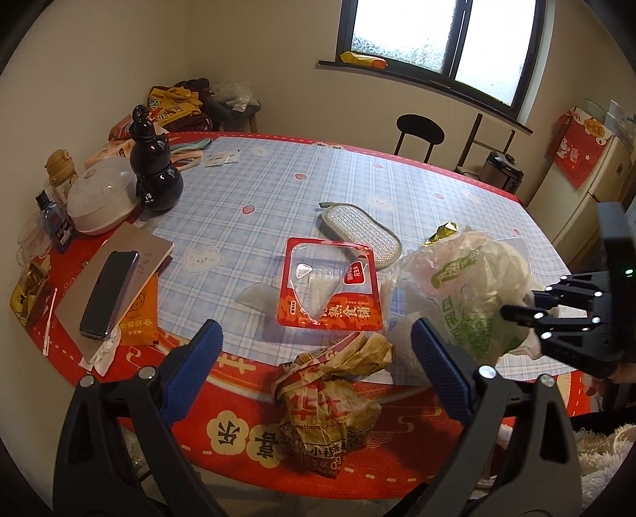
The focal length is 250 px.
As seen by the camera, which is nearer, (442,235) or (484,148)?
(442,235)

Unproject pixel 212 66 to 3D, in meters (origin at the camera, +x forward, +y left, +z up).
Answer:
(0.994, 0.607, 1.079)

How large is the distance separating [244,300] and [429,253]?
25.5 centimetres

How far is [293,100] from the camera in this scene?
1196 mm

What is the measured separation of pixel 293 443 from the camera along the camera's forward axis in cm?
19.2

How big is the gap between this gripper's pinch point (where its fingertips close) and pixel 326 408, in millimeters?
133

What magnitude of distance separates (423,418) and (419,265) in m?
0.202

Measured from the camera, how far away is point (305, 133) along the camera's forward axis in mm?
1353

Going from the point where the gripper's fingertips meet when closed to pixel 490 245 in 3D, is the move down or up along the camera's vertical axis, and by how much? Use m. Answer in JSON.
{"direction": "up", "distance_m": 0.045}

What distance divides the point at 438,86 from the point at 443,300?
57.66 inches

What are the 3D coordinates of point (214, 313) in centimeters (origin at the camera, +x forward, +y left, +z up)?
(31.6, 14.6, -8.2)

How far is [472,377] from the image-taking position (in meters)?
0.065

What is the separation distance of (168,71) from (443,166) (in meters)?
1.820

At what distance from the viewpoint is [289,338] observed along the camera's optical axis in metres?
0.307

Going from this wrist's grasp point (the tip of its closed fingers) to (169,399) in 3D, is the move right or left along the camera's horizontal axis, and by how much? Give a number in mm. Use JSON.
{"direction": "left", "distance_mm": 47}

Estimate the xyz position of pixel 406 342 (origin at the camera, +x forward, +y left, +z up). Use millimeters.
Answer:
(271, -106, -106)

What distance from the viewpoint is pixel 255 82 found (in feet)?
3.613

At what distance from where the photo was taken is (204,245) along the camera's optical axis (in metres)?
0.393

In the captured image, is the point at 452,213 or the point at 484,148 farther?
the point at 484,148

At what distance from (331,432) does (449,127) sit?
1693mm

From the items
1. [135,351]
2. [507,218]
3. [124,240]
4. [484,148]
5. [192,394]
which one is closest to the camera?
[192,394]

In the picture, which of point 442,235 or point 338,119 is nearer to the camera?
point 442,235

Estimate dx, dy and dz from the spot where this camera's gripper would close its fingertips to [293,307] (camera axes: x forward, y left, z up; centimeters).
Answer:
(15.5, 3.0, -2.8)

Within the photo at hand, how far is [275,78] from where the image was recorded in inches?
42.87

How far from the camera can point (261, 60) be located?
1003mm

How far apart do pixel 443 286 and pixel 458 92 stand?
5.010 feet

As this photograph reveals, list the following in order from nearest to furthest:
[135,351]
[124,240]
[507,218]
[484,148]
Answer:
[135,351], [124,240], [507,218], [484,148]
